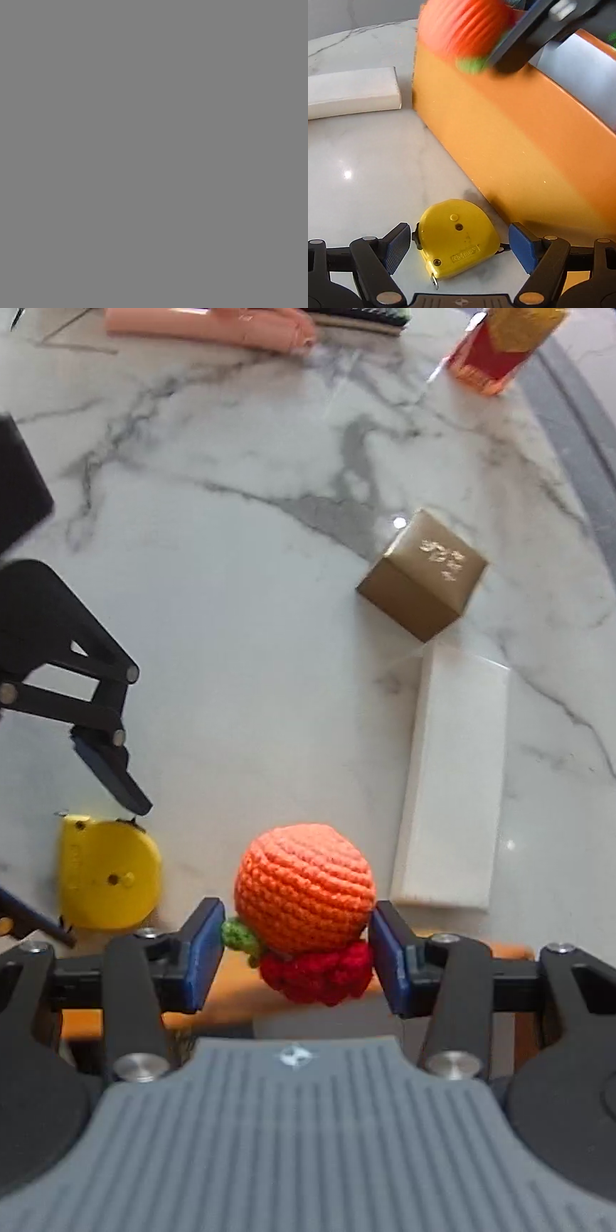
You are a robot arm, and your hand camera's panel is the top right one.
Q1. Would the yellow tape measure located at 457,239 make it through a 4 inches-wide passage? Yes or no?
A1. yes

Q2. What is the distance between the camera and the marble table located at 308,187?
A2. 6.6 inches

